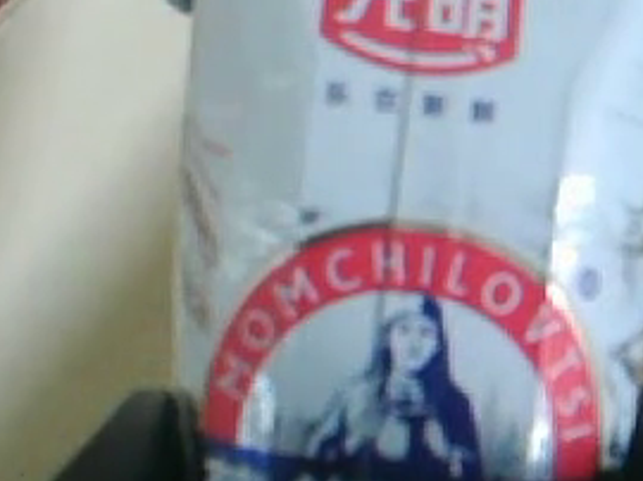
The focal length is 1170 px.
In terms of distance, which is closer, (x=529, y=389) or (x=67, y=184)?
(x=529, y=389)

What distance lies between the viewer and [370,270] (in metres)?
0.10

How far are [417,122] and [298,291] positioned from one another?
0.66 inches

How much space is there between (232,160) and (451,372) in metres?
0.03

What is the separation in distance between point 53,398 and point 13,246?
0.05 metres

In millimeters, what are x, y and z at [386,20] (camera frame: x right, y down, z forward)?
(5, -18, 95)

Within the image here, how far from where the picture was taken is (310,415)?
3.78 inches

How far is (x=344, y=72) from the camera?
0.10 meters

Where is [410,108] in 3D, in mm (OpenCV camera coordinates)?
(7, -11, 94)

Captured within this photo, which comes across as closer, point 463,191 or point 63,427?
point 463,191

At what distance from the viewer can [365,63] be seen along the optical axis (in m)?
0.10

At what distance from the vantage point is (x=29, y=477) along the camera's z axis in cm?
27.4

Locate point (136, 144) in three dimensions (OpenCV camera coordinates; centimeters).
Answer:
(-3.9, -2.0, 24.9)

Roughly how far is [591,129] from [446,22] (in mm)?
15

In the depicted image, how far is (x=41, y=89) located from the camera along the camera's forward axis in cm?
21.1

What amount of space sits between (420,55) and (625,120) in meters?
0.02

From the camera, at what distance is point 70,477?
0.324 feet

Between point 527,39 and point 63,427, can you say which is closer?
point 527,39

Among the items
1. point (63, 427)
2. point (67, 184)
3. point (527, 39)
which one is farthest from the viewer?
point (63, 427)

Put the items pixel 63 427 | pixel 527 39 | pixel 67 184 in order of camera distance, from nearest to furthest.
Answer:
1. pixel 527 39
2. pixel 67 184
3. pixel 63 427

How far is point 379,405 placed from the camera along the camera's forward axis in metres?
0.10

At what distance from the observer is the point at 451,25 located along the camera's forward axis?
9.4 centimetres
